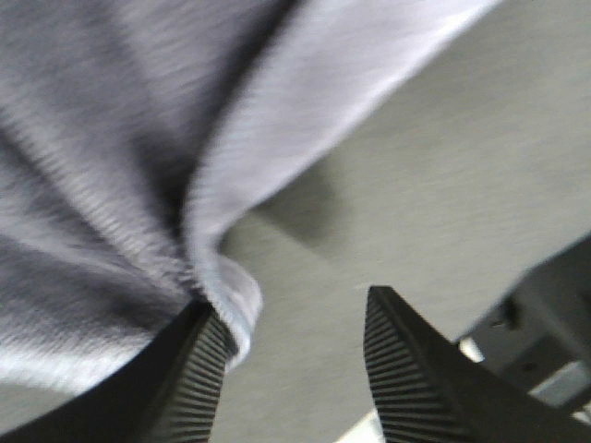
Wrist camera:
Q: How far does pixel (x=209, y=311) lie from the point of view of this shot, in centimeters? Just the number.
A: 10.2
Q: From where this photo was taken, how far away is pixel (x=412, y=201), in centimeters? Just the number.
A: 13.3
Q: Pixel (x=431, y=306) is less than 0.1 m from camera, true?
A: No
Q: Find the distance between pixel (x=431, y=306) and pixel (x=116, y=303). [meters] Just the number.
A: 0.111
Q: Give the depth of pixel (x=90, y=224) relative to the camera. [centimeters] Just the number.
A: 10.3
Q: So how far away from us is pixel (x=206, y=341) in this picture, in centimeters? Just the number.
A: 9.6
